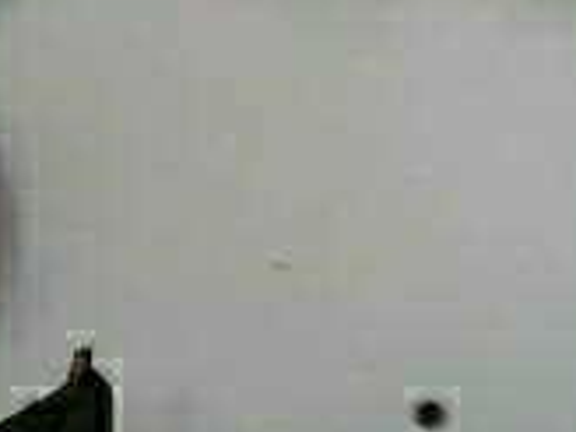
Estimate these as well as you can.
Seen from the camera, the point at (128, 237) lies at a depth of 0.636 m.
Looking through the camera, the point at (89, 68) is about 0.637 m away.
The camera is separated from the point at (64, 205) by 0.629 m.
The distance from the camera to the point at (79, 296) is 0.628 m.
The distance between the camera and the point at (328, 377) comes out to 0.655 m.
